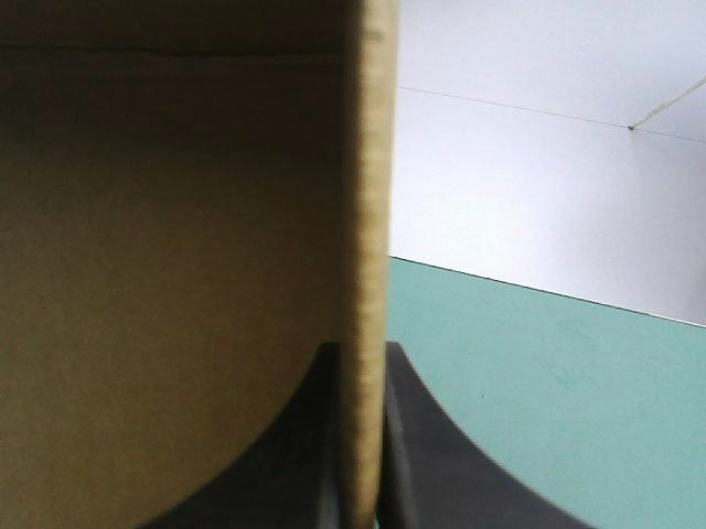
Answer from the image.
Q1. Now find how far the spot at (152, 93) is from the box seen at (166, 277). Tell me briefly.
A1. Estimated: 6.0 cm.

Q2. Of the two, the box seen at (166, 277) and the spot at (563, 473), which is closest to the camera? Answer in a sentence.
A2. The box seen at (166, 277) is the nearer one.

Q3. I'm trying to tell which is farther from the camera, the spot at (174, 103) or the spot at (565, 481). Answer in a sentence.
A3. I'd go with the spot at (565, 481).

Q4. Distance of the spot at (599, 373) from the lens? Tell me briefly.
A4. Approximately 53.3 cm.

